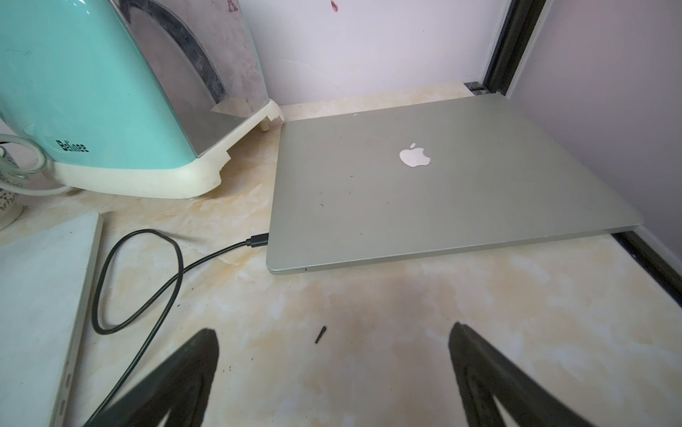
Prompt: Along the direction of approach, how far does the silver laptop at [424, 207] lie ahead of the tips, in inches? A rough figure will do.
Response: 6 in from the fingertips.

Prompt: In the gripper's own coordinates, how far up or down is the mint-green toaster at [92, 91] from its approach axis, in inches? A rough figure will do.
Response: Shift 3 in up.

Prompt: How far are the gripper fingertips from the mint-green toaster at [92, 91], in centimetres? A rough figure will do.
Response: About 25 cm straight-line.

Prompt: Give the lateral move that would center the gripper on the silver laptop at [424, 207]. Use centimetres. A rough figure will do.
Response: Roughly 9 cm right.

